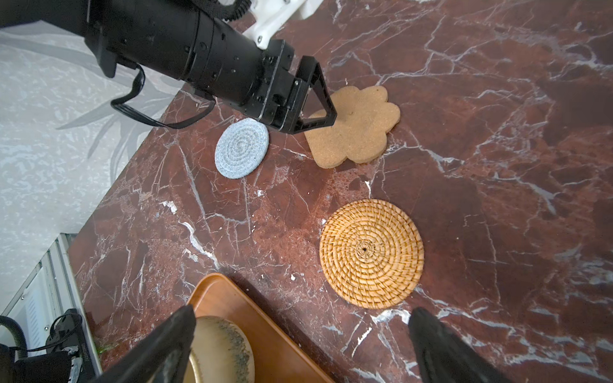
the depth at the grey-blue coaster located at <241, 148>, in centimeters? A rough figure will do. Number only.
36
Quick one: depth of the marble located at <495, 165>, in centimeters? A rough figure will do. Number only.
21
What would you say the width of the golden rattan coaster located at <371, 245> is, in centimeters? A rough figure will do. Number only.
11
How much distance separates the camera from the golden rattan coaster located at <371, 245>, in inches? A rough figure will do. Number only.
9
